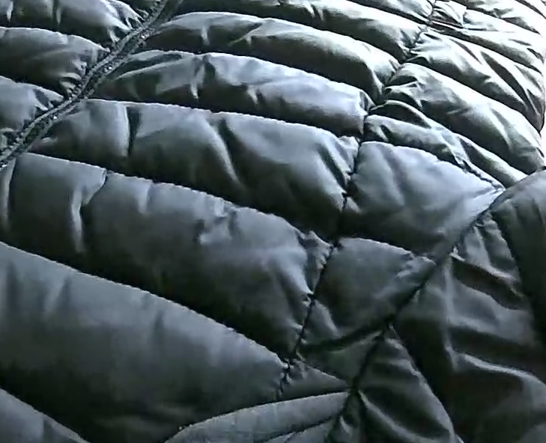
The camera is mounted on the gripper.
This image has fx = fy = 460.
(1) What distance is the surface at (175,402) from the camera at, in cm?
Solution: About 11.2 cm.
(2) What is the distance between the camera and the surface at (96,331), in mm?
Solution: It's about 122 mm away.
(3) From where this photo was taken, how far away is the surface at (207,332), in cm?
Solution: Roughly 12.3 cm from the viewpoint.
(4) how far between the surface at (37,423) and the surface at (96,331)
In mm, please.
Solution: About 32 mm.
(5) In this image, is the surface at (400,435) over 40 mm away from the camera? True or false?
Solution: True.
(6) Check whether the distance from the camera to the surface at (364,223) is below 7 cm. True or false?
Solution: False.
